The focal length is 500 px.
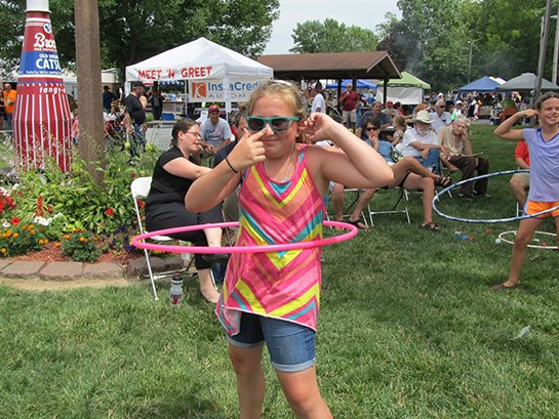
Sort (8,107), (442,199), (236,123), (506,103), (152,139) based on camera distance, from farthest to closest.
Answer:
(506,103)
(8,107)
(152,139)
(442,199)
(236,123)

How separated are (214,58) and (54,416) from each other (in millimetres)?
10270

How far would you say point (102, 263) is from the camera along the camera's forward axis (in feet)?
17.6

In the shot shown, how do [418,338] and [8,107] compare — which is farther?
[8,107]

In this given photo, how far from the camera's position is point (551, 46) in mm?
54474

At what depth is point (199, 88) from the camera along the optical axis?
12974mm

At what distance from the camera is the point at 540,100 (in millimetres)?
4663

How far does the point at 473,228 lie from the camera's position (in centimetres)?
740

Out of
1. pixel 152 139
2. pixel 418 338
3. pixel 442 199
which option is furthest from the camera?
pixel 152 139

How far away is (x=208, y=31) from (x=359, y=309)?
73.4ft

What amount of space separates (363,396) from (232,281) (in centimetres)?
149

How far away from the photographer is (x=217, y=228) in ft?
15.7

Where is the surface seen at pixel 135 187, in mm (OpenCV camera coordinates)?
(-1583, -238, 5470)

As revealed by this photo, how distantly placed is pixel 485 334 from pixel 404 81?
3309 cm

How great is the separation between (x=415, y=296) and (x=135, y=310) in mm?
2578

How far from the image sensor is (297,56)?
27200 millimetres

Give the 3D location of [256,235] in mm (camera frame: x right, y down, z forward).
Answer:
(-93, 105, 2047)

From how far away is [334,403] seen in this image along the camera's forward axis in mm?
3025

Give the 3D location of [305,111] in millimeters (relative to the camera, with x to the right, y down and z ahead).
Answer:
(106, -410, 2071)

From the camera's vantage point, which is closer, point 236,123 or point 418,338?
point 418,338

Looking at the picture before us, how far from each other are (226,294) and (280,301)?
279 mm

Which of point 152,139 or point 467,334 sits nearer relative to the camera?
point 467,334

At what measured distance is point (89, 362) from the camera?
343cm
